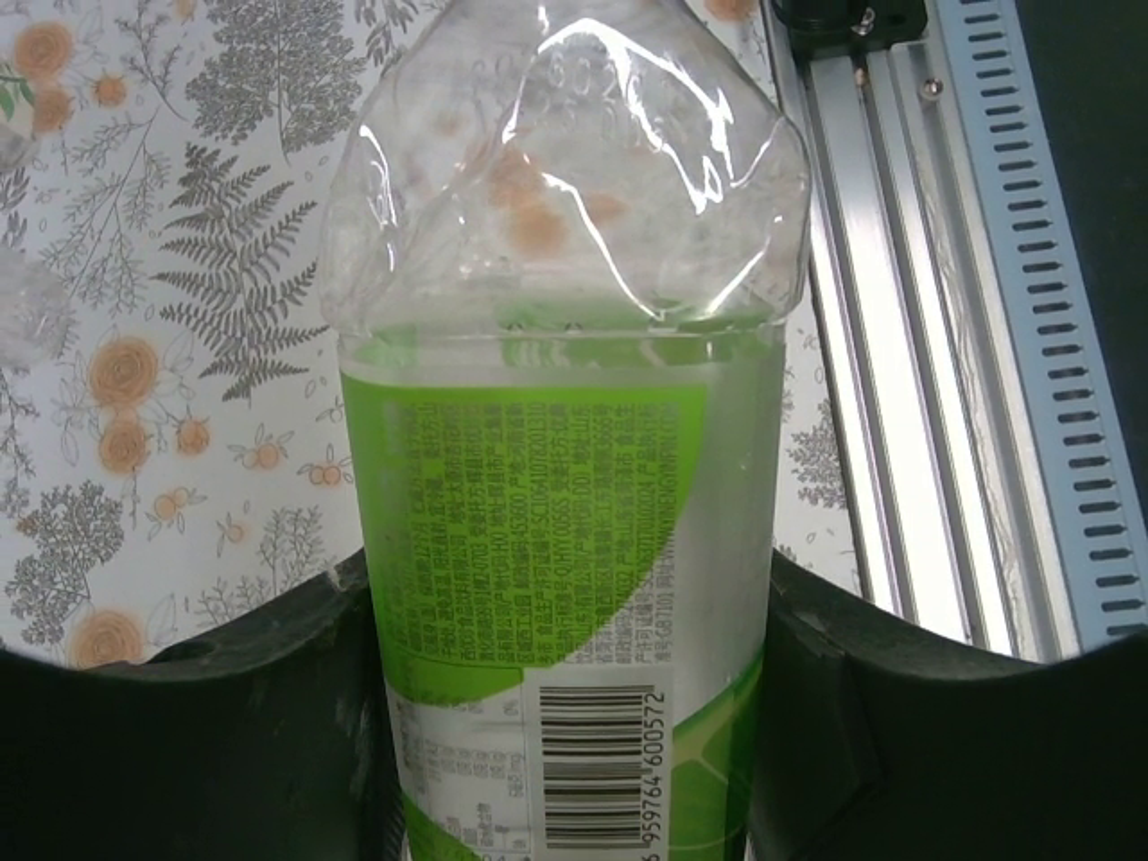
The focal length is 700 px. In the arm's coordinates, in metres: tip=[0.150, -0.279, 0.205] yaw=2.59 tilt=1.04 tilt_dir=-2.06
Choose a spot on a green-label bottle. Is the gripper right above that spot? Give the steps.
Green-label bottle: pixel (564, 539)
Going straight down, the gripper lands at: (573, 520)
Error right in the picture ~ 0.008 m
Error up in the picture ~ -0.005 m
Picture right, in the arm's axes = (cos(yaw), sin(yaw)) = (cos(2.59), sin(2.59)) = (-0.852, 0.524)
Picture up, in the arm's axes = (-sin(yaw), cos(yaw)) = (-0.524, -0.852)
Move = error right * picture right + error up * picture up = 0.008 * (-0.852, 0.524) + (-0.005) * (-0.524, -0.852) = (-0.004, 0.008) m
New position = tip + move = (0.150, -0.279) + (-0.004, 0.008) = (0.146, -0.271) m
Distance to move = sqrt((-0.004)**2 + 0.008**2) = 0.009 m
Lined up (within 0.02 m)? 0.009 < 0.02, so yes
